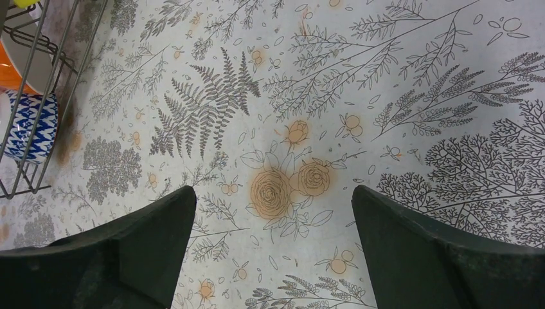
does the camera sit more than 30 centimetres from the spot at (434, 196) no
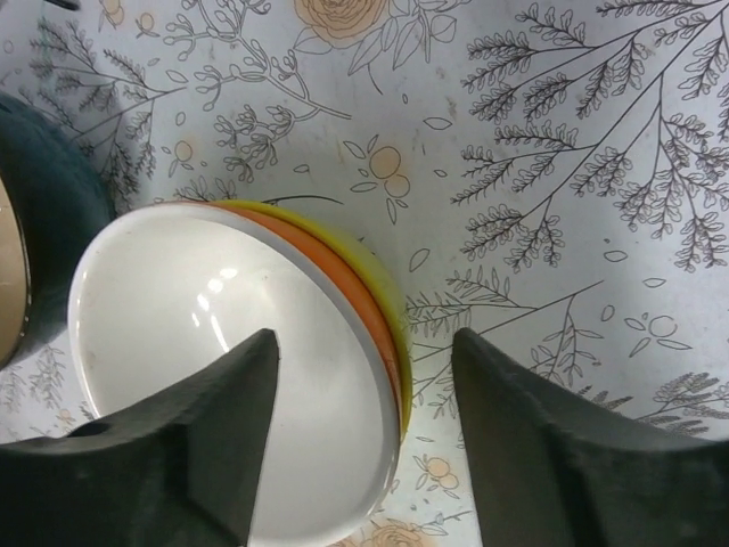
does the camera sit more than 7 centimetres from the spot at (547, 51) yes
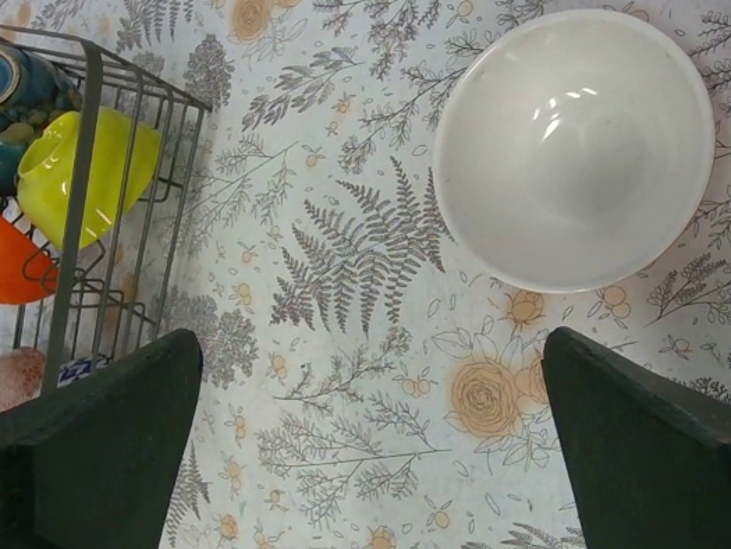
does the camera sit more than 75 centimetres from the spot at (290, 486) no
